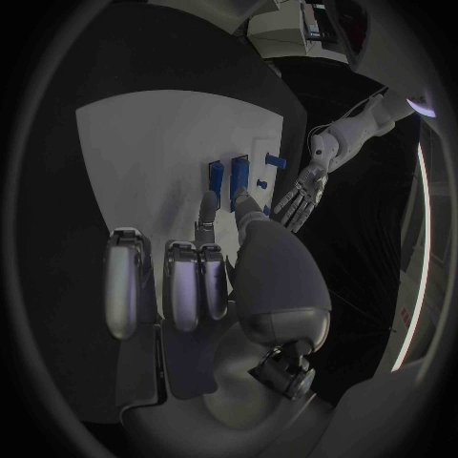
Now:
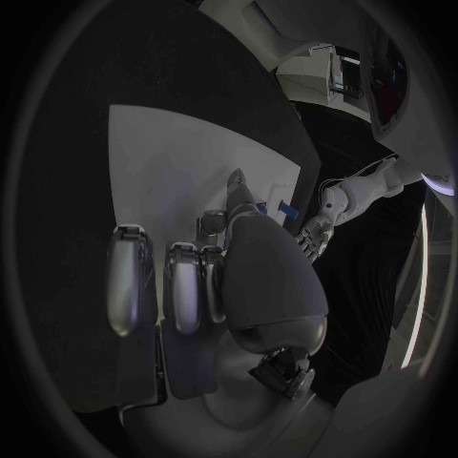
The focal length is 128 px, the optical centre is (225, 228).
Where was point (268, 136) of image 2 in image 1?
[243, 93]
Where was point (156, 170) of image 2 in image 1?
[133, 156]
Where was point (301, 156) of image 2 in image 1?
[284, 108]
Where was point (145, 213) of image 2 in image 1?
[132, 200]
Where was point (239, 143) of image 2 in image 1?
[212, 107]
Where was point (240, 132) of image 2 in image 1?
[212, 95]
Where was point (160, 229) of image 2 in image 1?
[150, 212]
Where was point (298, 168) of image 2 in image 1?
[280, 118]
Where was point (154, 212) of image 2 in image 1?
[140, 197]
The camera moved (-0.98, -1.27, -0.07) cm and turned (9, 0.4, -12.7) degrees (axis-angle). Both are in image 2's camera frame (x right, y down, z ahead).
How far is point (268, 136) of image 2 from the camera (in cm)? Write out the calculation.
Match in image 1: (243, 93)
Lens distortion: too large to triangulate
Depth by eye ≈ 18.3 cm
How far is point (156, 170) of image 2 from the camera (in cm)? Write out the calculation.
Match in image 1: (133, 156)
Lens distortion: too large to triangulate
Depth by eye ≈ 9.7 cm
